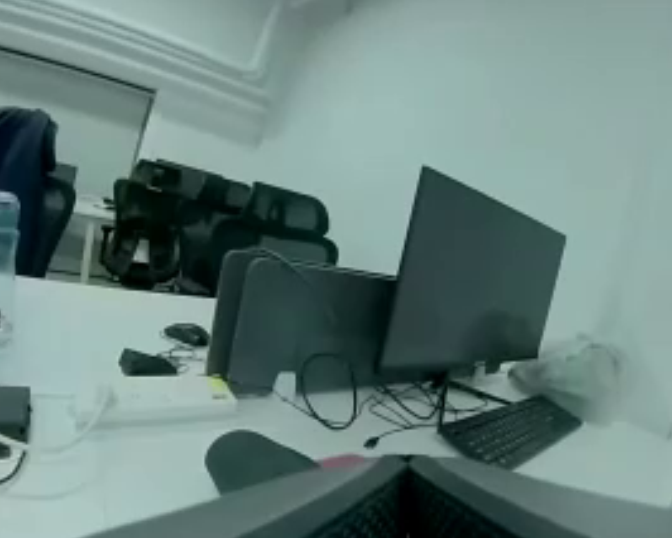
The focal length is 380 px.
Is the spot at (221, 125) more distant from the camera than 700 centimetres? no
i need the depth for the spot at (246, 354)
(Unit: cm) Somewhere near 61.4 centimetres.
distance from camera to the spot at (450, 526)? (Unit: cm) It's 8.2 centimetres away.
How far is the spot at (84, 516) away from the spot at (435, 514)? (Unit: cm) Roughly 41.2 centimetres.
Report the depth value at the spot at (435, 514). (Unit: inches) About 3.5 inches.
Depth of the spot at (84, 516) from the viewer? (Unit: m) I'd say 0.322 metres.
